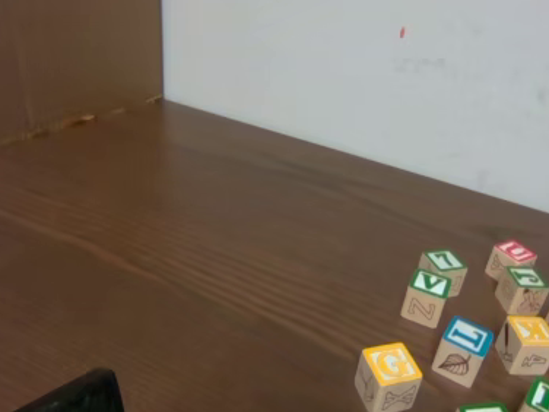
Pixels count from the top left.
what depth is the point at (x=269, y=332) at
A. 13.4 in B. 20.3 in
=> A
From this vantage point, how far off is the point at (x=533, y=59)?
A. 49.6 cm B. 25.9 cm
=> A
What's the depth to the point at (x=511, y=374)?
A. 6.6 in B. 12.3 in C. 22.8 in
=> B
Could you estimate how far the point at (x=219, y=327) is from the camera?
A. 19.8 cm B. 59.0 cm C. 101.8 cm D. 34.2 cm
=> D
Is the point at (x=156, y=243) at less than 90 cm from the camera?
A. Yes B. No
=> A
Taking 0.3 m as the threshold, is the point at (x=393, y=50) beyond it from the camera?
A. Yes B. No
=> A
